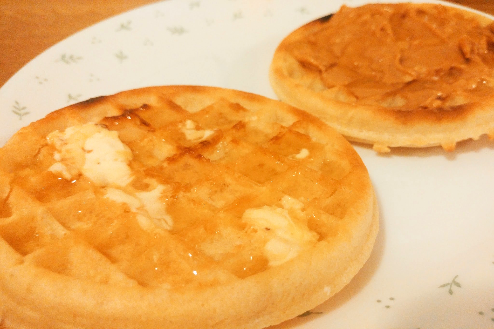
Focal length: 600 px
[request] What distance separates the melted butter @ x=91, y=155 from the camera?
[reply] 6.3 in
